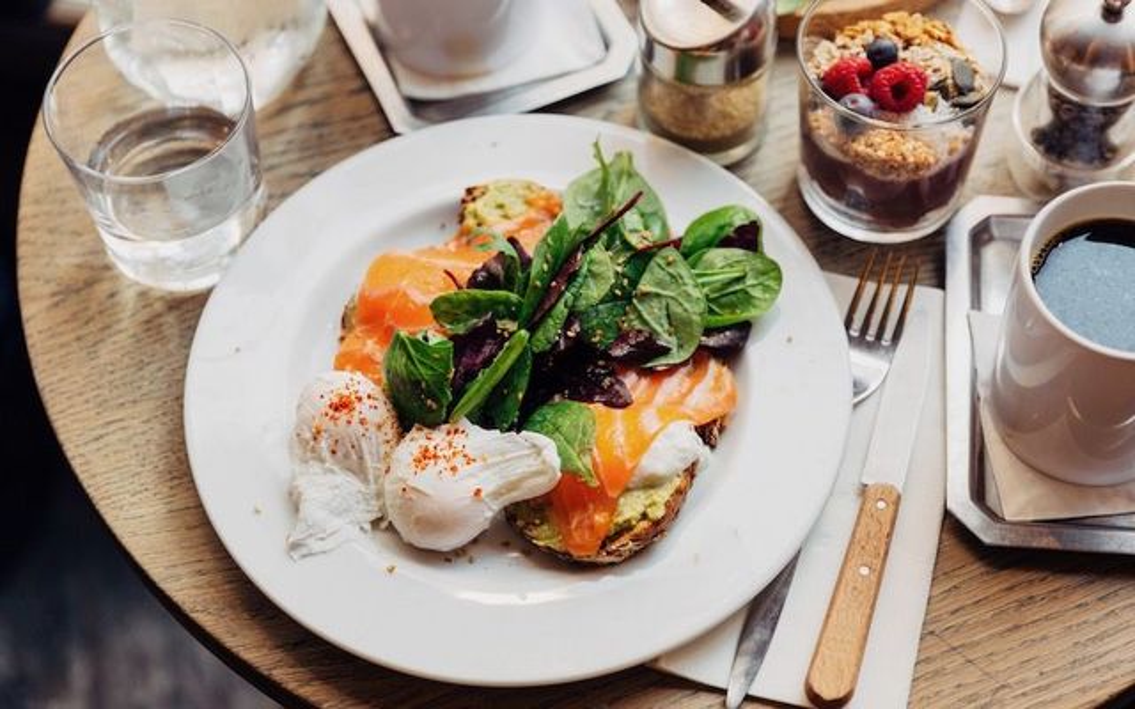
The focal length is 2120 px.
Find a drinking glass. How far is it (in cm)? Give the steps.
Location: (160, 148)
Opposite edges: (128, 23), (199, 289)
Span in pixels = √((199 − 128)² + (289 − 23)²) = 275 px
True span ≈ 11.7 cm
Distance = focal length × true span ÷ span in pixels = 2120 × 11.7 ÷ 275 = 90.2 cm
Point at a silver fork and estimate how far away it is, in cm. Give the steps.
Location: (876, 337)
Opposite edges: (857, 403), (891, 254)
Span in pixels = √((891 − 857)² + (403 − 254)²) = 153 px
True span ≈ 6.1 cm
Distance = focal length × true span ÷ span in pixels = 2120 × 6.1 ÷ 153 = 84.5 cm
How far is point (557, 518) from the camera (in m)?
0.782
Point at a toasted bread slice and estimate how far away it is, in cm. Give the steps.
Location: (623, 534)
Opposite edges: (534, 545), (715, 445)
Span in pixels = √((715 − 534)² + (545 − 445)²) = 207 px
True span ≈ 7.6 cm
Distance = focal length × true span ÷ span in pixels = 2120 × 7.6 ÷ 207 = 77.8 cm
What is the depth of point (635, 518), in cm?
77.5
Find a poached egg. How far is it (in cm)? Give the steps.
Location: (339, 459)
Opposite edges: (323, 550), (355, 373)
Span in pixels = √((355 − 323)² + (550 − 373)²) = 180 px
True span ≈ 6.8 cm
Distance = focal length × true span ÷ span in pixels = 2120 × 6.8 ÷ 180 = 80.1 cm
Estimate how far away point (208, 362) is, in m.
0.833
